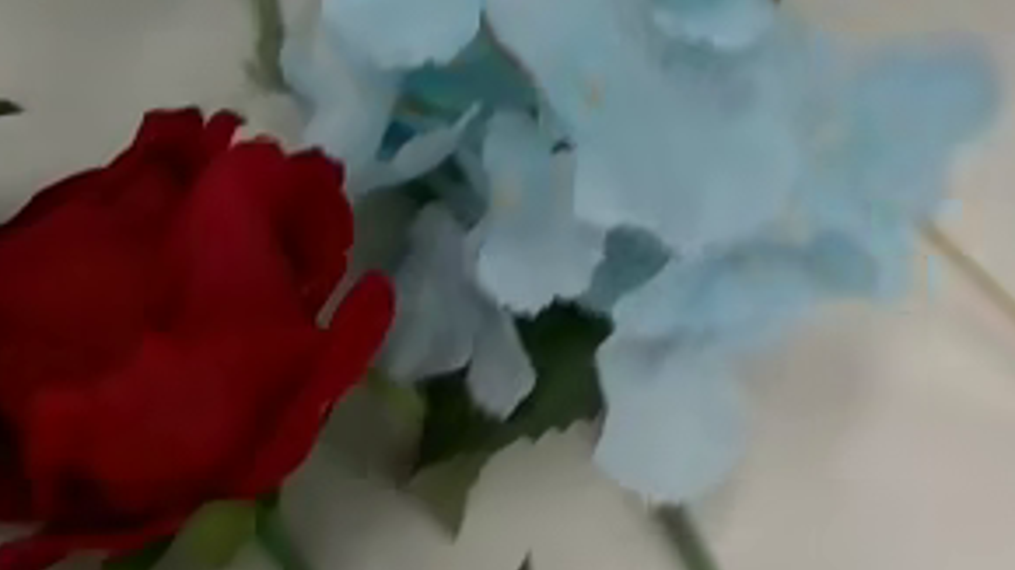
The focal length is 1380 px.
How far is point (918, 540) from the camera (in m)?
0.359
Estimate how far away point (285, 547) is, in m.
0.285
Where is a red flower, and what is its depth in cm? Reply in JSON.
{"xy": [131, 351], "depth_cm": 21.5}
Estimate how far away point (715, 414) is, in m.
0.285
